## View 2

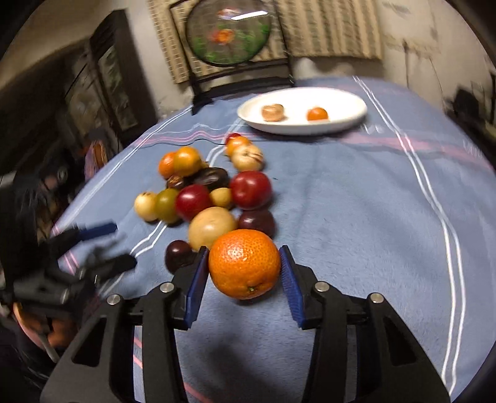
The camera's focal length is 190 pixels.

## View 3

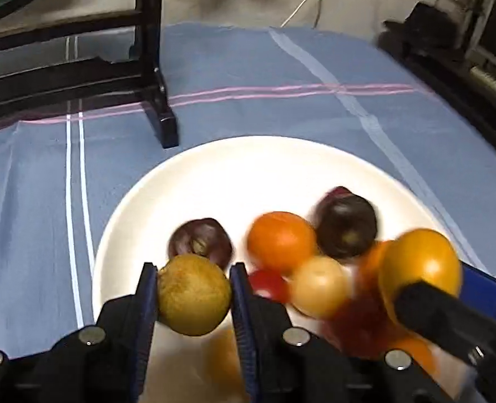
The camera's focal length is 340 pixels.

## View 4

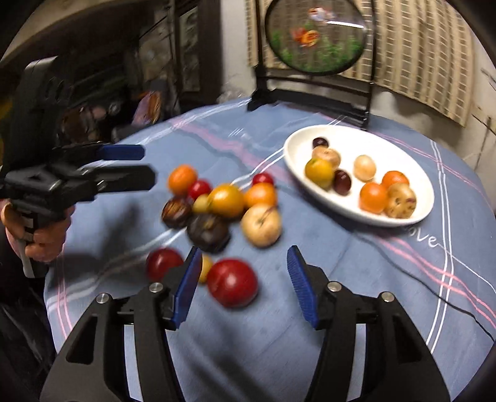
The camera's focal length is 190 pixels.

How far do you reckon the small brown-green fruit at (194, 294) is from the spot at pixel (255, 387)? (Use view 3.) The spot at pixel (255, 387) lies at a distance from the small brown-green fruit at (194, 294) of about 4.0cm.
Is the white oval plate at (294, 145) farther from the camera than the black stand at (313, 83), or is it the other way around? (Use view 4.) Of the white oval plate at (294, 145) and the black stand at (313, 83), the one farther from the camera is the black stand.
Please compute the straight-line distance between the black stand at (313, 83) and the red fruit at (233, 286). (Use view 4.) The vector from the black stand at (313, 83) to the red fruit at (233, 286) has a length of 53.1cm.
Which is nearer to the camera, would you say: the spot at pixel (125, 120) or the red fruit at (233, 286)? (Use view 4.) Of the spot at pixel (125, 120) and the red fruit at (233, 286), the one in front from the camera's view is the red fruit at (233, 286).
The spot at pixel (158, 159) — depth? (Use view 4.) The range from the camera to the spot at pixel (158, 159) is 34.0cm.
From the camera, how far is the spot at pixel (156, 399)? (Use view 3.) The picture puts the spot at pixel (156, 399) at a depth of 14.3cm.
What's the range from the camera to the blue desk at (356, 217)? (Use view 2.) The blue desk at (356, 217) lies at roughly 14.9cm from the camera.
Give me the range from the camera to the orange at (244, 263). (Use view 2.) The range from the camera to the orange at (244, 263) is 9.8cm.
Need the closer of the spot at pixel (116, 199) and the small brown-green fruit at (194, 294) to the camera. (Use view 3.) Between the spot at pixel (116, 199) and the small brown-green fruit at (194, 294), the lens is nearest to the small brown-green fruit at (194, 294).
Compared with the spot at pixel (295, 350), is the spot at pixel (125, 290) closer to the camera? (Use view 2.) no
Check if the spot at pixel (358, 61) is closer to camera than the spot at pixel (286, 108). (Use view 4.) no
